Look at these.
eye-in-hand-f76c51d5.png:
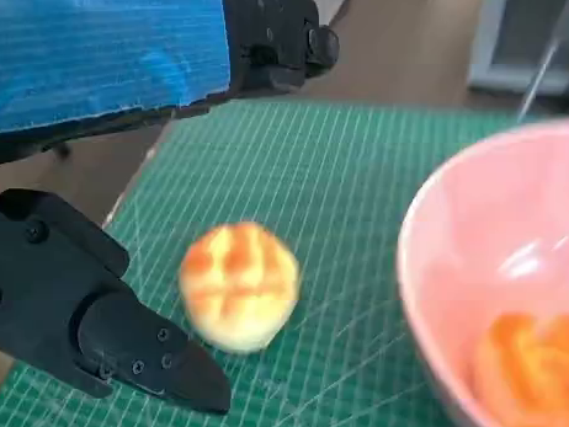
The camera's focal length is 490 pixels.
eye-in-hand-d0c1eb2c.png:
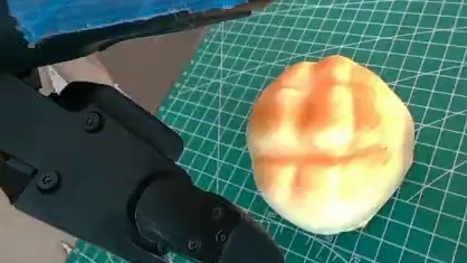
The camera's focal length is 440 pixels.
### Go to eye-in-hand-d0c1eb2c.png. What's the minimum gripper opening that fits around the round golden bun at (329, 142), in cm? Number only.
7.3

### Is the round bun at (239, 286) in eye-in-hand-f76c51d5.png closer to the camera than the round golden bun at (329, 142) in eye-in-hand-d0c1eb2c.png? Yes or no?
No.

